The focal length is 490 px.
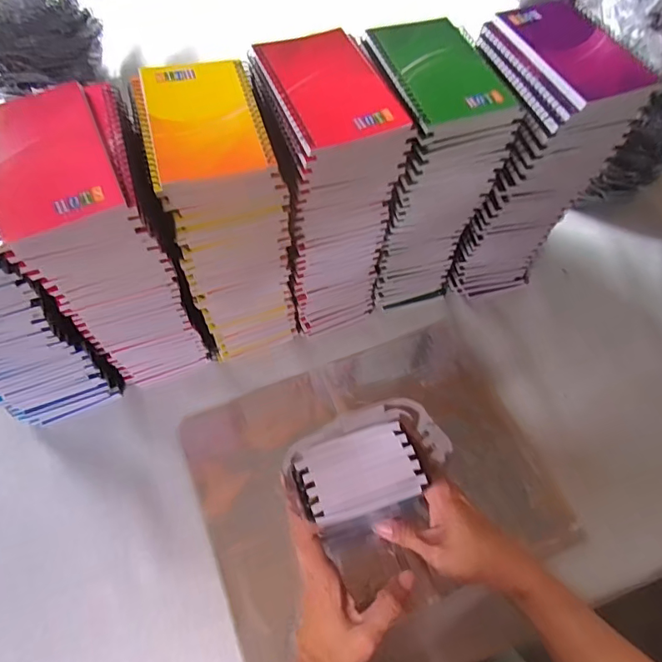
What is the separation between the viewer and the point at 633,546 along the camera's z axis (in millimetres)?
465

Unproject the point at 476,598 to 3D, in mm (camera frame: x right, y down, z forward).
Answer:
(135, 247, 453)

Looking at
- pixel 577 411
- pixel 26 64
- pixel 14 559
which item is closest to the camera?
pixel 14 559

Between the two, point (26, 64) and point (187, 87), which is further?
point (26, 64)

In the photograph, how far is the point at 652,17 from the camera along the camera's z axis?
47.7 centimetres

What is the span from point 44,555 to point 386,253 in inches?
17.24

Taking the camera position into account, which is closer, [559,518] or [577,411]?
[559,518]

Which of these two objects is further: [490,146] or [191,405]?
[191,405]

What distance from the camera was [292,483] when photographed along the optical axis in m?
0.38

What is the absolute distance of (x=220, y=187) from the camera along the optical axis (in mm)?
352

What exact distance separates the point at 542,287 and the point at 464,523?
0.35 metres

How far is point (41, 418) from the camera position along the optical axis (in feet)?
1.64

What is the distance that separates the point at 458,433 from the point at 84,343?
0.38 m

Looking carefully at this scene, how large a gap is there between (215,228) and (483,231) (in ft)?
0.92

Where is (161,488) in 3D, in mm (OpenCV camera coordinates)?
(-168, 156, 483)

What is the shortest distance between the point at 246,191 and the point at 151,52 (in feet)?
1.99

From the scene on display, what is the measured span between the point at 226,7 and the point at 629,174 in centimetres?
77.2

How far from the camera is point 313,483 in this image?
0.37 metres

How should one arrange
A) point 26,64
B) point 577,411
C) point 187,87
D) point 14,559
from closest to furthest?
point 187,87
point 14,559
point 577,411
point 26,64

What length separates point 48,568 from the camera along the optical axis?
44.8 centimetres

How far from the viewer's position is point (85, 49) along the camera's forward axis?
0.67 metres

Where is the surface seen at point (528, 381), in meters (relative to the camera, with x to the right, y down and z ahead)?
(0.224, 0.057, 0.555)

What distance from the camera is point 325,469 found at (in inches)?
14.73
